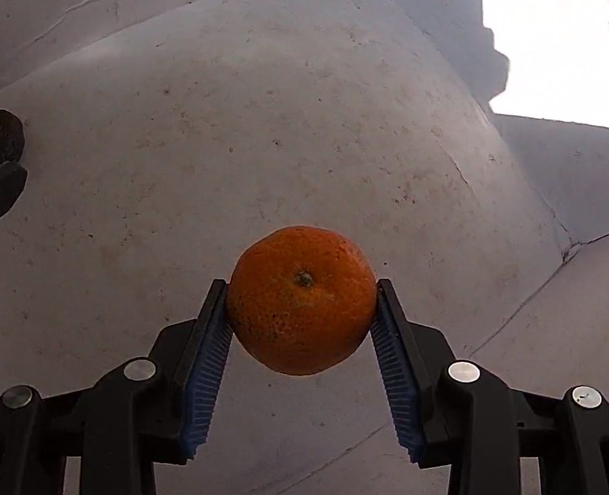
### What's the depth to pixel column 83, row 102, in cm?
Its depth is about 18.1 cm.

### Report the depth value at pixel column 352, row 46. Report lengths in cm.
21.7 cm or so.

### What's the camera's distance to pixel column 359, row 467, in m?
Somewhere near 0.165 m.

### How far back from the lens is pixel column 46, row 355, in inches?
Roughly 6.0 in.

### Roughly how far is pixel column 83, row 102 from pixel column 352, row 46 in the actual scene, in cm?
I'd say 15.0 cm.

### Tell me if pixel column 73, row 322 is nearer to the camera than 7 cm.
no

